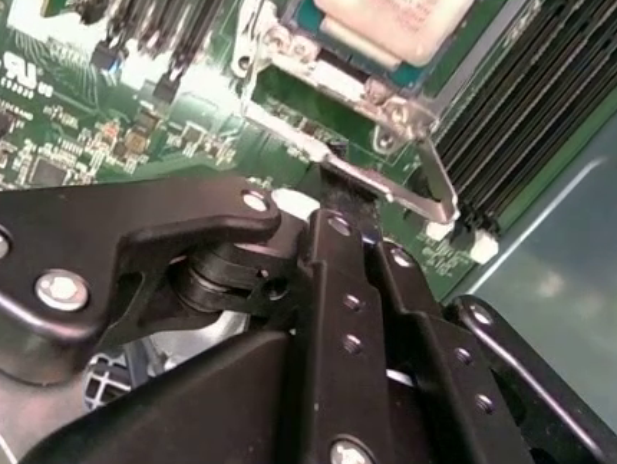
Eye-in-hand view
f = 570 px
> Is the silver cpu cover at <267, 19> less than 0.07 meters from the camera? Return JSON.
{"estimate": false}
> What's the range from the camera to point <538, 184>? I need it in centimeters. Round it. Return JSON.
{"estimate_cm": 21}
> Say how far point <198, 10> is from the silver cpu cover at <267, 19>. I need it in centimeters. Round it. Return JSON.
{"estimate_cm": 2}
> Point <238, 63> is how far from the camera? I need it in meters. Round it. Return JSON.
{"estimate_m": 0.19}
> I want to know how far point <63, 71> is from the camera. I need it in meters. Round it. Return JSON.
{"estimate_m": 0.19}
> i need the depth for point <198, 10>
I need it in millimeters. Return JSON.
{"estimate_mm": 175}
